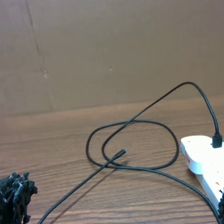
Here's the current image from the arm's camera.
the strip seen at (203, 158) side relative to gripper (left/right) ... Right.
